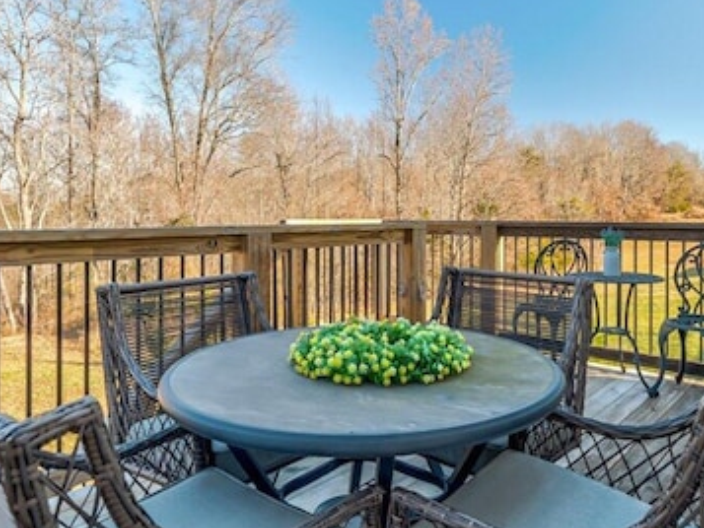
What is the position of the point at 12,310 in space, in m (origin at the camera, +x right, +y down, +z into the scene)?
(-6.33, 0.80, 11.17)

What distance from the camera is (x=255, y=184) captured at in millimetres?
11878

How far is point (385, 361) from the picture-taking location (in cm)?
147

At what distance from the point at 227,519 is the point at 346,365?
434 millimetres

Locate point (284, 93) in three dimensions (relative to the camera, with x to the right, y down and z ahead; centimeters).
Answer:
(-140, -368, 1184)

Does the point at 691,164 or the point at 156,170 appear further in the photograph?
the point at 691,164

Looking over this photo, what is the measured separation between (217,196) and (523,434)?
1047 centimetres

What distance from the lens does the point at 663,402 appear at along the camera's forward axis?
3593 mm

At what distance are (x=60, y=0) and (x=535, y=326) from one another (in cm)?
1111

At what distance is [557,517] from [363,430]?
53 cm

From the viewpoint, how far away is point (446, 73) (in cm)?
1165

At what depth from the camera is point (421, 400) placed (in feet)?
4.49

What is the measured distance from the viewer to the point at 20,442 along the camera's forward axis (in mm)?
724

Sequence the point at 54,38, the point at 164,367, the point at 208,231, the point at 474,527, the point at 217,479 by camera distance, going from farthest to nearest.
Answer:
the point at 54,38, the point at 208,231, the point at 164,367, the point at 217,479, the point at 474,527

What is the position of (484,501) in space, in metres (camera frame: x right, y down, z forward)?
(0.32, 0.57, 1.42)

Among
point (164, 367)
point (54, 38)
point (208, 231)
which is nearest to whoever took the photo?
point (164, 367)

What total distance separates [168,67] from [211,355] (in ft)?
34.7

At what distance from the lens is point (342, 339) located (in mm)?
1581

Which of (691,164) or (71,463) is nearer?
(71,463)

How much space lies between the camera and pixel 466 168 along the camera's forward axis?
12.1 metres

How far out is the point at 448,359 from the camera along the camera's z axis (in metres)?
1.53

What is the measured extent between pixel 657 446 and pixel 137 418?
2.45 m

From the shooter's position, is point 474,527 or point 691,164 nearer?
point 474,527
